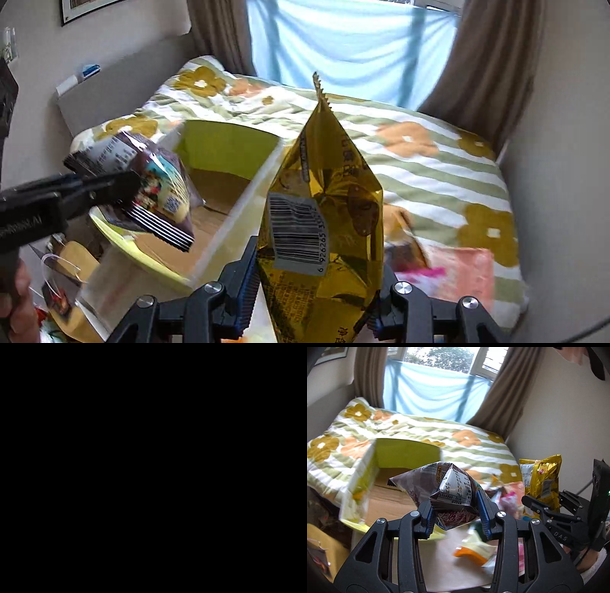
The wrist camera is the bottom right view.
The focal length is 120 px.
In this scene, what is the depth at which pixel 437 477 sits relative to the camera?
0.366ft

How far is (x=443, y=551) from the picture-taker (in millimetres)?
281

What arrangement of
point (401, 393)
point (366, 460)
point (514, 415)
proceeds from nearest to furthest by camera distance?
point (366, 460)
point (401, 393)
point (514, 415)

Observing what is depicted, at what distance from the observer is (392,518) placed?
295 millimetres

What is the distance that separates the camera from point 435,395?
1222 mm

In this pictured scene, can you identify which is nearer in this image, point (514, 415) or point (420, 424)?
point (420, 424)

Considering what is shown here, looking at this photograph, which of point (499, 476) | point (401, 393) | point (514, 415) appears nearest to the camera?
point (499, 476)

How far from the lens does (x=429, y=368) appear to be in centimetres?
101.0

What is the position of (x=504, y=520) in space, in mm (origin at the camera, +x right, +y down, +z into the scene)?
(31, 39, 69)

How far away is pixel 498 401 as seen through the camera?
125.0 cm

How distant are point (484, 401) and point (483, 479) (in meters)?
1.004

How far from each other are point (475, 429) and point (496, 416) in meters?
0.359

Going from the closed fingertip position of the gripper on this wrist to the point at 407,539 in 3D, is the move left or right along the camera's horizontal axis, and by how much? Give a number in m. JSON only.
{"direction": "left", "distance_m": 0.031}

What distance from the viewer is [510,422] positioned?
141.8cm

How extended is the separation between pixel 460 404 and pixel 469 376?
0.416 metres

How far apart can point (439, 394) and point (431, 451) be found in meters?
1.137

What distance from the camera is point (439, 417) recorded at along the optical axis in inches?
54.56

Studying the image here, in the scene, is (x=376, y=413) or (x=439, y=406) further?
(x=439, y=406)

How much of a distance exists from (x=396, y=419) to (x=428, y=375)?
0.669 m

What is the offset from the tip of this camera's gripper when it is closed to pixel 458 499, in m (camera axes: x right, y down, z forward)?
(0.000, -0.003, -0.029)

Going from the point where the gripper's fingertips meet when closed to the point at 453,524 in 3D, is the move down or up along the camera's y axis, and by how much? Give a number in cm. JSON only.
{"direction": "down", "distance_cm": 2.8}

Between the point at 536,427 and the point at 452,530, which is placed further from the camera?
the point at 536,427

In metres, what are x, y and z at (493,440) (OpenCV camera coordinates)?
(0.397, -0.269, 1.297)

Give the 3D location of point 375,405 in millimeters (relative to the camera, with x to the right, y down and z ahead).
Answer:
(-1005, -695, 1005)

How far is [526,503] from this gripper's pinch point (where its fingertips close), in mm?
164

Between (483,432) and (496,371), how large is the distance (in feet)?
2.945

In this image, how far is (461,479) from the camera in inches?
4.35
